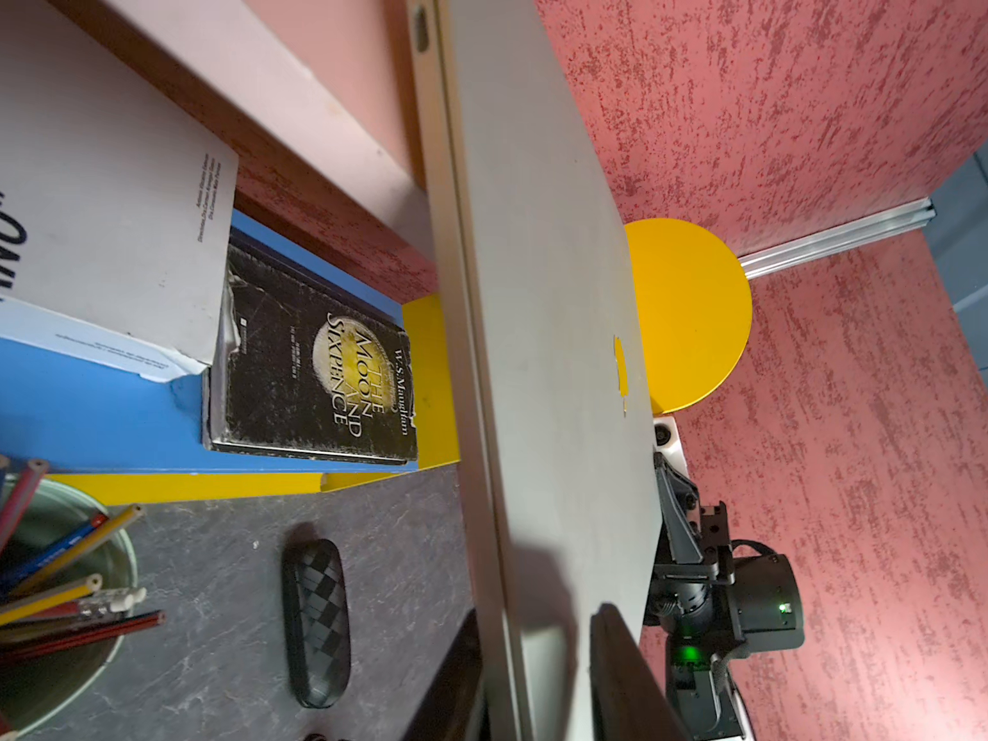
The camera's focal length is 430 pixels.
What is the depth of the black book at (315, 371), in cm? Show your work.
Real span ≈ 16.0 cm
Edge pixels: (308, 457), (323, 279)
Span in the image = √((323 - 308)² + (457 - 279)²) = 179 px
Distance = focal length × real span / span in the image = 430 × 16.0 / 179 = 38.4 cm
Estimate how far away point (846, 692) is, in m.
0.699
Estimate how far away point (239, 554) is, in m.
0.440
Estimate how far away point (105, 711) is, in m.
0.321
